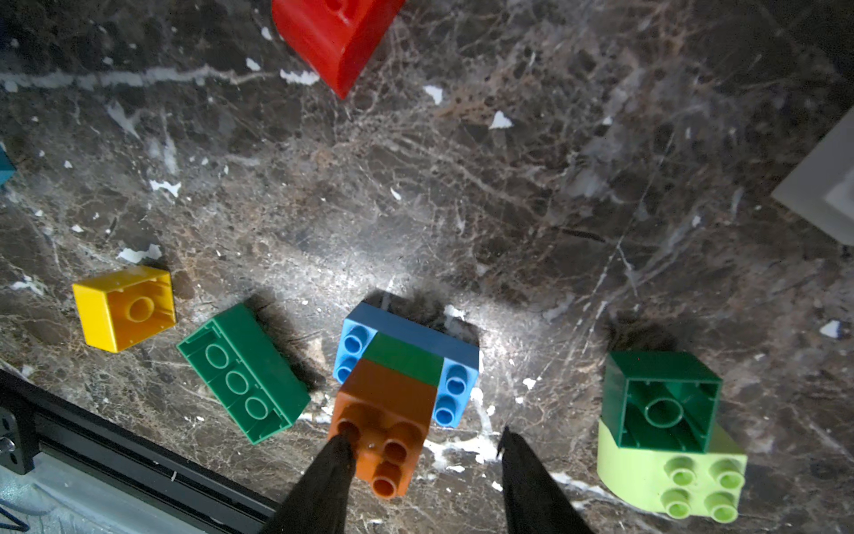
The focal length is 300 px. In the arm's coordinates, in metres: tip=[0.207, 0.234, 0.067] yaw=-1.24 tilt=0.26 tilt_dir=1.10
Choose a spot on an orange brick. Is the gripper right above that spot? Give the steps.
Orange brick: pixel (384, 406)
Spot straight below the gripper: (424, 445)
Error right in the picture ≈ -0.014 m
Error up in the picture ≈ 0.009 m
Picture right, in the arm's axes = (cos(yaw), sin(yaw)) = (cos(-1.24), sin(-1.24)) = (0.325, -0.946)
Picture up, in the arm's axes = (-sin(yaw), cos(yaw)) = (0.946, 0.325)
Move = error right × picture right + error up × picture up = -0.014 × (0.325, -0.946) + 0.009 × (0.946, 0.325) = (0.004, 0.016) m
Goal = tip + move = (0.207, 0.234) + (0.004, 0.016) = (0.211, 0.250) m
Distance to move = √(0.004² + 0.016²) = 0.016 m
Lined up (within 0.02 m)? 0.016 < 0.02, so yes
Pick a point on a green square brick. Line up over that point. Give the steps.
Green square brick: pixel (661, 402)
Spot straight below the gripper: (424, 445)
Error right in the picture ≈ 0.090 m
Error up in the picture ≈ -0.006 m, ignoring height (the point only appears above the landing spot because of the viewpoint)
Picture right, in the arm's axes = (cos(yaw), sin(yaw)) = (cos(-1.24), sin(-1.24)) = (0.325, -0.946)
Picture up, in the arm's axes = (-sin(yaw), cos(yaw)) = (0.946, 0.325)
Move = error right × picture right + error up × picture up = 0.090 × (0.325, -0.946) + (-0.006) × (0.946, 0.325) = (0.024, -0.087) m
Goal = tip + move = (0.207, 0.234) + (0.024, -0.087) = (0.231, 0.147) m
Distance to move = √(0.024² + (-0.087)²) = 0.090 m
Already lined up (within 0.02 m)? 0.090 ≥ 0.02, so no
